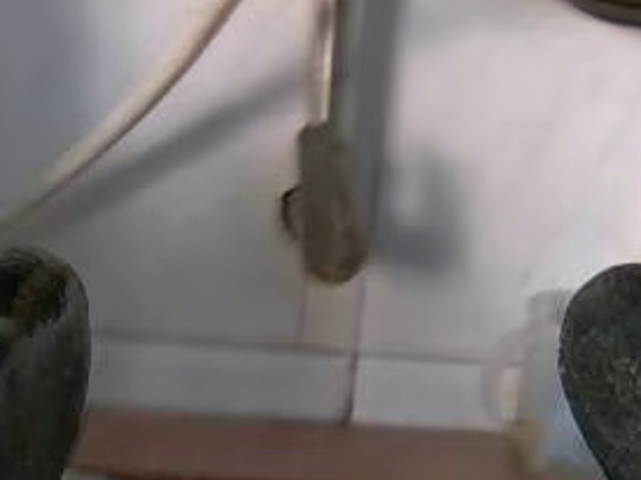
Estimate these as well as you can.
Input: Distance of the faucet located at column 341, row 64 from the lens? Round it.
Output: 41 centimetres
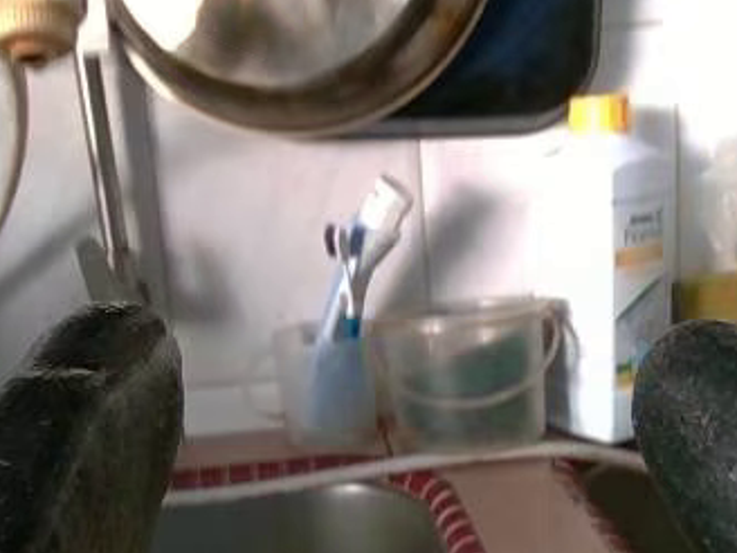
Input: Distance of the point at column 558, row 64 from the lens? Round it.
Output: 59 centimetres
